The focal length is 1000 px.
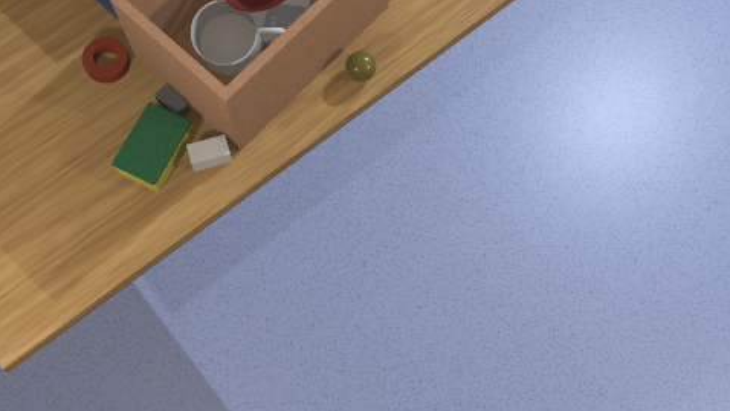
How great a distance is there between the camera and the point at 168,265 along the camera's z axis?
6.950ft

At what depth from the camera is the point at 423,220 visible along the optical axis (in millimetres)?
2157

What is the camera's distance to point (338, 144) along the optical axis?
220.7cm

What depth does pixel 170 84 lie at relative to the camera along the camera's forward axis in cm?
135.0

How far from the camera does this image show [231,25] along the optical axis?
1366 mm

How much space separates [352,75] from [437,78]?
0.926 metres

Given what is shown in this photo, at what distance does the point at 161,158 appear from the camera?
1308mm

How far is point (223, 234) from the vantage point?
2.140 m

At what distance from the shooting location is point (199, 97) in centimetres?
127.6

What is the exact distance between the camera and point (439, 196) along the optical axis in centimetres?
217.5

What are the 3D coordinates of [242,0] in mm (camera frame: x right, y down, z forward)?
(-160, -266, 1294)

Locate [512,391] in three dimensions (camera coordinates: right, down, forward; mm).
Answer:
(301, 379, 2052)

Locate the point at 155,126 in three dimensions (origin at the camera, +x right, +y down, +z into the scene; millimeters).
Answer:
(-276, -105, 1321)
